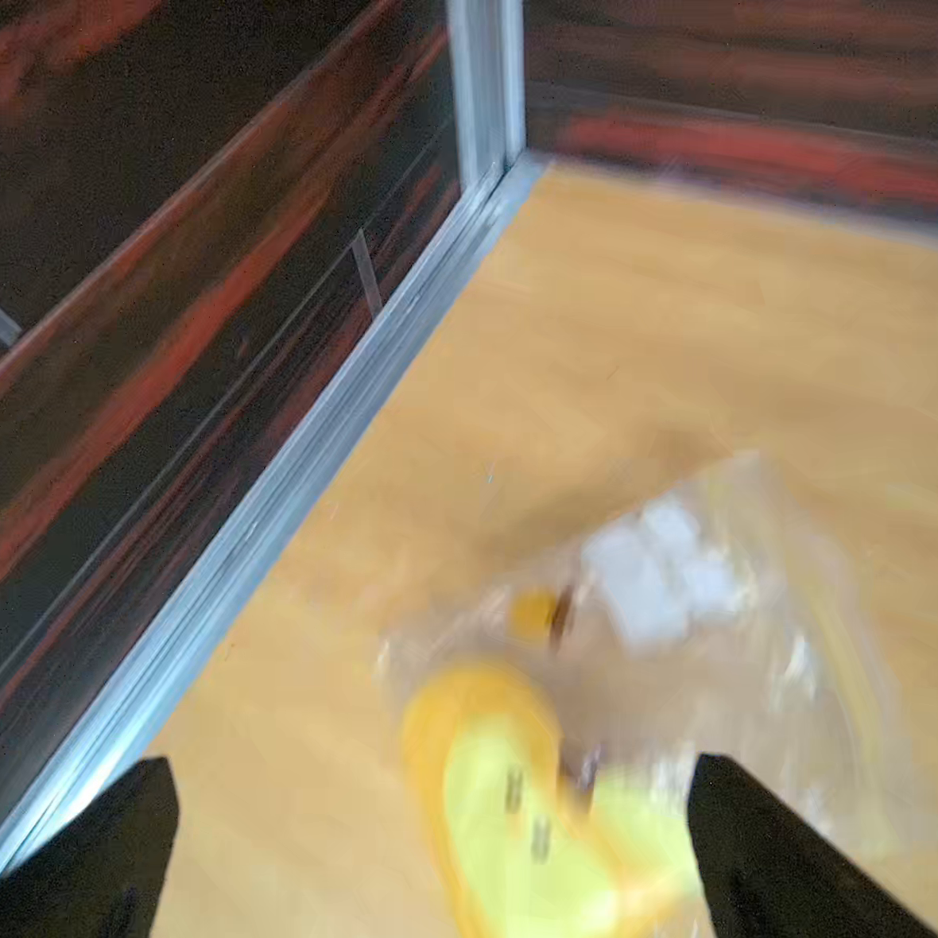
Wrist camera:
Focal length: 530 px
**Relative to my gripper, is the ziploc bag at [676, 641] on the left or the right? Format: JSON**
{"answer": "right"}

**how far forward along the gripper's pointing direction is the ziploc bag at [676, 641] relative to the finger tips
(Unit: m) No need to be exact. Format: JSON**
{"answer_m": 0.16}

